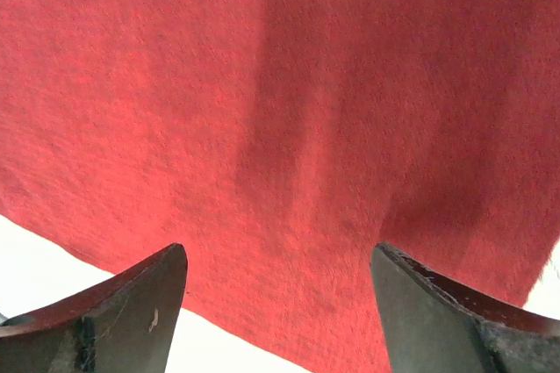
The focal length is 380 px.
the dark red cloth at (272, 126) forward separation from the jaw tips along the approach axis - 4 centimeters
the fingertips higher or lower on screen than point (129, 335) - higher
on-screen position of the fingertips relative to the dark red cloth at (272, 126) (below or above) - below
